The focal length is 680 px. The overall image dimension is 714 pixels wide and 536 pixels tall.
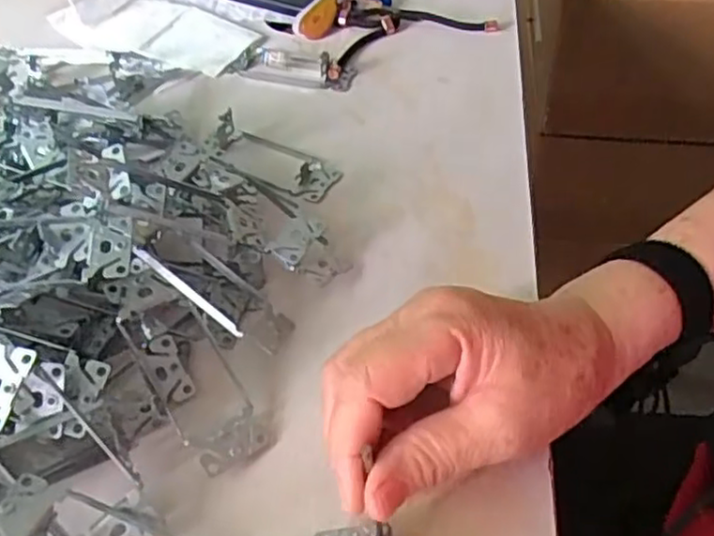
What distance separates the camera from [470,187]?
43.2 cm

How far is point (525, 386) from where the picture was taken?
0.880 ft

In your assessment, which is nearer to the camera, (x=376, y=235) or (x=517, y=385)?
(x=517, y=385)

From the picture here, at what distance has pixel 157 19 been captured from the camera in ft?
1.900

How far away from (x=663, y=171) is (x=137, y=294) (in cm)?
79.0

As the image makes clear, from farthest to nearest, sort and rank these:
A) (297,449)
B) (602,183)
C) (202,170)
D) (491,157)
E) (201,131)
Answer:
1. (602,183)
2. (201,131)
3. (491,157)
4. (202,170)
5. (297,449)

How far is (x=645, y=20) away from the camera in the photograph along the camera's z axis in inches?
30.05

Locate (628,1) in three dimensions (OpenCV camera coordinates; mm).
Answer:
(310, -305, 745)

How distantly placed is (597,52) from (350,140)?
482 mm

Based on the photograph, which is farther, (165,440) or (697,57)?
(697,57)

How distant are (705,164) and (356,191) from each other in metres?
0.656

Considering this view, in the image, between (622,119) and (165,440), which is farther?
(622,119)

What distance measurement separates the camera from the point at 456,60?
1.737 feet

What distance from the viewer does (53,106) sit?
1.280 ft

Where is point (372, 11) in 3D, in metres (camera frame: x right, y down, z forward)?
(0.013, -0.217, 0.562)

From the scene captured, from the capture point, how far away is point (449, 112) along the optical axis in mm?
486

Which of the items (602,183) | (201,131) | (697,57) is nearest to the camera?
(201,131)

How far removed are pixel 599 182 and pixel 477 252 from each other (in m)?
0.609

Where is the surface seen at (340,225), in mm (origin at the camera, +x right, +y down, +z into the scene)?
(-10, -26, 413)

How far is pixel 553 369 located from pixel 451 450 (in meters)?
0.053

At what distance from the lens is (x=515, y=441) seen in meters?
0.265

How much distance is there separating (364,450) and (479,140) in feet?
0.869

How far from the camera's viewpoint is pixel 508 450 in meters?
0.266
